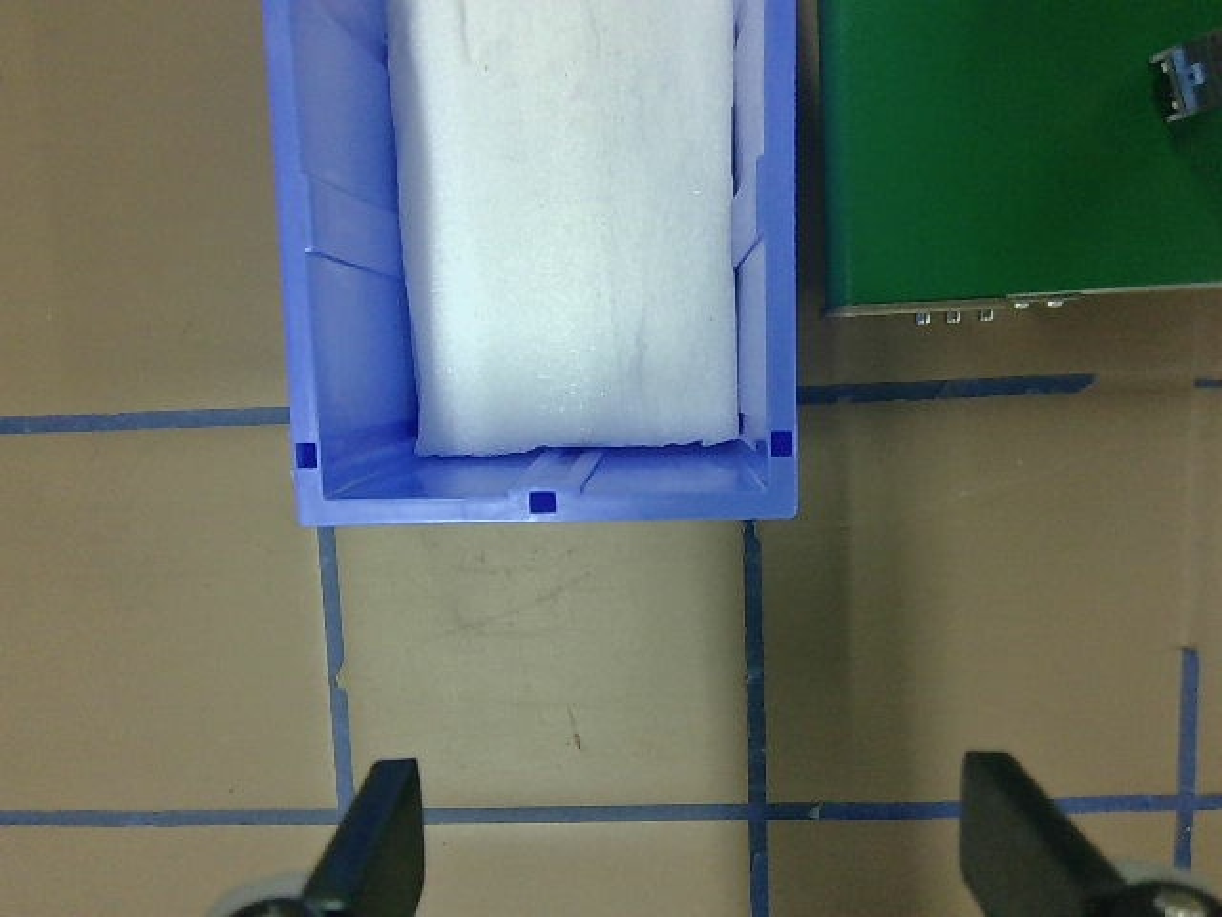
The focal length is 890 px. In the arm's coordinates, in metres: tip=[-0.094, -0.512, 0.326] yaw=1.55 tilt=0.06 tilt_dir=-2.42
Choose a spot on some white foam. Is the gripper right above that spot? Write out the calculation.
White foam: at (562, 125)
Spot straight below the gripper: (667, 523)
Error right in the image ~ -0.049 m
Error up in the image ~ 0.205 m
Image right, in the arm's axes = (cos(yaw), sin(yaw)) = (cos(1.55), sin(1.55)) = (0.021, 1.000)
Image up, in the arm's axes = (-sin(yaw), cos(yaw)) = (-1.000, 0.021)
Move = error right * image right + error up * image up = -0.049 * (0.021, 1.000) + 0.205 * (-1.000, 0.021) = (-0.206, -0.045) m
New position = tip + move = (-0.094, -0.512) + (-0.206, -0.045) = (-0.300, -0.557) m
Distance to move = sqrt((-0.206)**2 + (-0.045)**2) = 0.211 m
Lined up (within 0.02 m)? 0.211 >= 0.02, so no
